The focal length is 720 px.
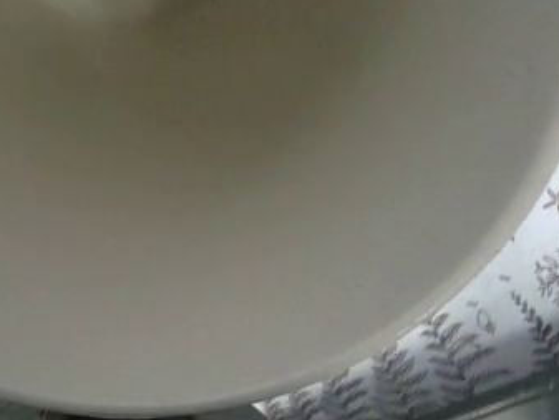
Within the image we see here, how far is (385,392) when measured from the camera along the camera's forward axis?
0.271m

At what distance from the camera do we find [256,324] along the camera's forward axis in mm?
97

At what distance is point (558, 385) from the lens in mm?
249

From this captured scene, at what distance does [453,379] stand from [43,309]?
0.671 ft

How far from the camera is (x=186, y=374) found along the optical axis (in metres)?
0.094

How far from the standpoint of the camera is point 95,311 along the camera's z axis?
97mm

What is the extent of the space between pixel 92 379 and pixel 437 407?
20.2 centimetres

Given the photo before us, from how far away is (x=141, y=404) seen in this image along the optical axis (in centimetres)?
9.2

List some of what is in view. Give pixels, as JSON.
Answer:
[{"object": "mug", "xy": [126, 117]}]

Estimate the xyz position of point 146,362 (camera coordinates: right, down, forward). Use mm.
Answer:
(-18, 21, 95)

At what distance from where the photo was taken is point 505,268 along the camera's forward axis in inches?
10.40

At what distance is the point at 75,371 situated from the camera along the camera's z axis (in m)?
0.091

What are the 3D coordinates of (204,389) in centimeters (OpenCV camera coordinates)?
(-1.0, 2.4, 9.4)
